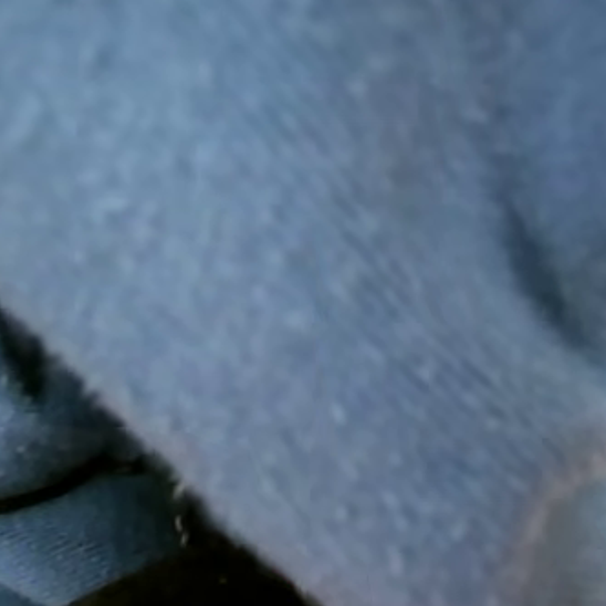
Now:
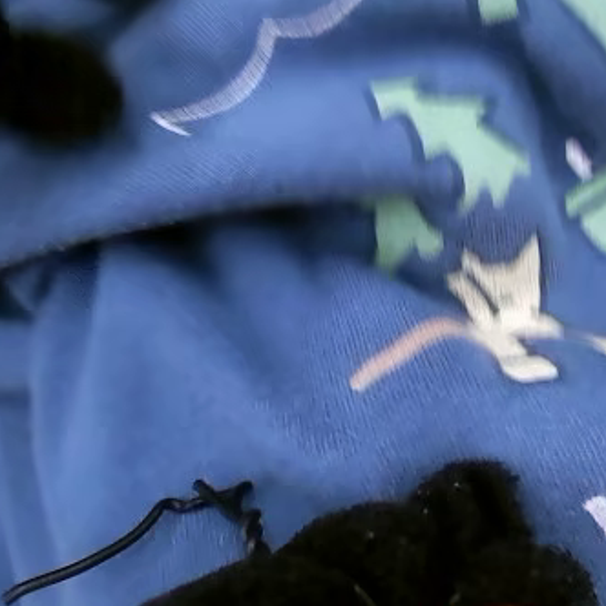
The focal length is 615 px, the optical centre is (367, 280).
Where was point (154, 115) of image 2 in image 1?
out of view
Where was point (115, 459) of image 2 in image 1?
out of view
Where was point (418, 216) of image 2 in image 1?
out of view
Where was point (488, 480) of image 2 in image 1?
on the gripper
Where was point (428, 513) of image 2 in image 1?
on the gripper
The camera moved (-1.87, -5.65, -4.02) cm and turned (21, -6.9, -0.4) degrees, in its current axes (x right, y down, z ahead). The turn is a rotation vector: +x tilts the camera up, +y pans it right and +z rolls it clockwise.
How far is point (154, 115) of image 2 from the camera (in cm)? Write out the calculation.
Same point in image 1: out of view, so can't triangulate
Depth by eye ≈ 13.8 cm
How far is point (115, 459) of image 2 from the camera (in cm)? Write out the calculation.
Same point in image 1: out of view, so can't triangulate
Depth by eye ≈ 12.7 cm
